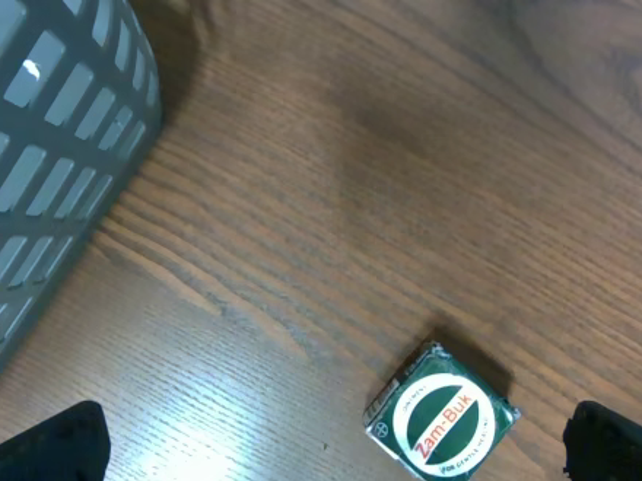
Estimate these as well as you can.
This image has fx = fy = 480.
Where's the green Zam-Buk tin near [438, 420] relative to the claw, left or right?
right

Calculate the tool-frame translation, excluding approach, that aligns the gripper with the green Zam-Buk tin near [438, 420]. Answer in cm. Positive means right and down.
[5.8, 12.1]

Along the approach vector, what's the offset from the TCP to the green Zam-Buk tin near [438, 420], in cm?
12.6

